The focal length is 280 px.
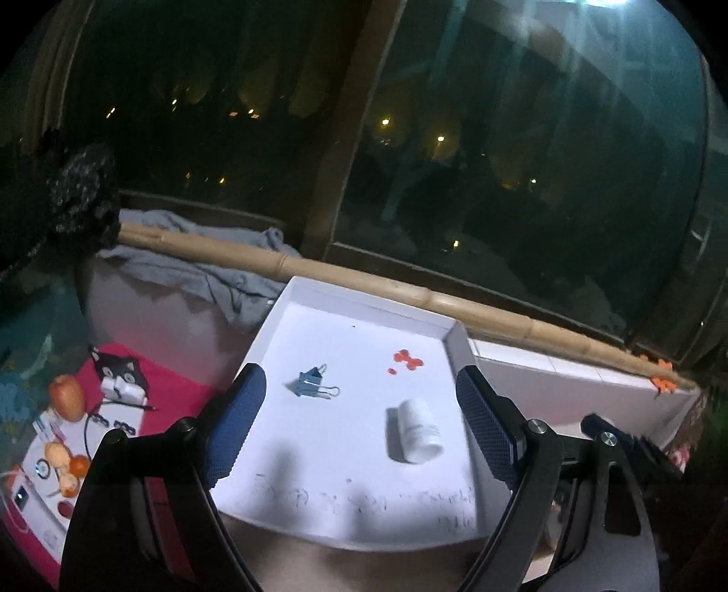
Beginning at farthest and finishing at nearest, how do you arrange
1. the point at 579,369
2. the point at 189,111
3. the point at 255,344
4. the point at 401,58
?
the point at 579,369 → the point at 189,111 → the point at 401,58 → the point at 255,344

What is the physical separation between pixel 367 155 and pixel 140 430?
1.992ft

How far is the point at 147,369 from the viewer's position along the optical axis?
448 millimetres

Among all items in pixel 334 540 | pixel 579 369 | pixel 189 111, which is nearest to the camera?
pixel 334 540

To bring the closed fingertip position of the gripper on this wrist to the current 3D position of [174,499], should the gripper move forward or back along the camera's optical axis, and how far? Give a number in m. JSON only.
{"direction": "back", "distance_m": 0.087}

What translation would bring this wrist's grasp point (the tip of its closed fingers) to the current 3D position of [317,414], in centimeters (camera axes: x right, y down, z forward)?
(-4.2, 7.7, 12.5)

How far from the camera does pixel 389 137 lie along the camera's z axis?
0.372 meters

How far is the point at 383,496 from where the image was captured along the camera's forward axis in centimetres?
19.8

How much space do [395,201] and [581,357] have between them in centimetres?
51.9

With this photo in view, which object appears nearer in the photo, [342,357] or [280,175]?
[342,357]

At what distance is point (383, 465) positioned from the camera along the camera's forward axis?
0.740ft

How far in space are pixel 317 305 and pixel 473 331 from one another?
260 mm

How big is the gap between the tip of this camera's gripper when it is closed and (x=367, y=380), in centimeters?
19.2

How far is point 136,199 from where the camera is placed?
0.442m

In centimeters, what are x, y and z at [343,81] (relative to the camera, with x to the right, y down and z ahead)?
(-2.5, -30.7, 31.1)

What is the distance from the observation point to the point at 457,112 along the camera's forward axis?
0.345 meters

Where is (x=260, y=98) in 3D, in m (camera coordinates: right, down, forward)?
(-0.170, -0.339, 0.365)

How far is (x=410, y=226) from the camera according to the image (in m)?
0.442

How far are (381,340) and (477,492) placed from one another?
232mm

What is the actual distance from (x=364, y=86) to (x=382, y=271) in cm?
29.8

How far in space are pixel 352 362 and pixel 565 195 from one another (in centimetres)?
47.5

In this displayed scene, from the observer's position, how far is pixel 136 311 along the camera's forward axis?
401 millimetres

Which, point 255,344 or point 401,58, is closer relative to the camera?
point 255,344

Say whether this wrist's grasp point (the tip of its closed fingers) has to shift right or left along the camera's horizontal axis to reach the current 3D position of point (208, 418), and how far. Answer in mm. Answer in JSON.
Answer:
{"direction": "left", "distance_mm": 48}

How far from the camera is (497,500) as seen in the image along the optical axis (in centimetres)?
18.7

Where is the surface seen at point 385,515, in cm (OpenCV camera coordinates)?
(2.0, 18.0, 18.2)

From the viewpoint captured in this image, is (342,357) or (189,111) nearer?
(342,357)
